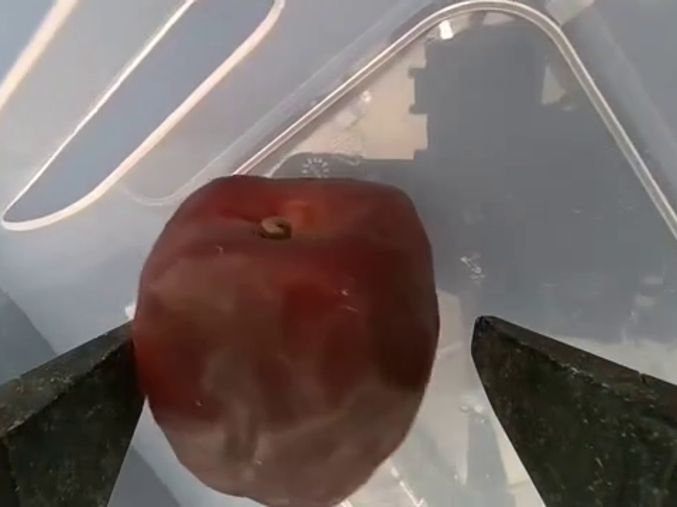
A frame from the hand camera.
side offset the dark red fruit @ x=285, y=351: Left: 0.4 inches
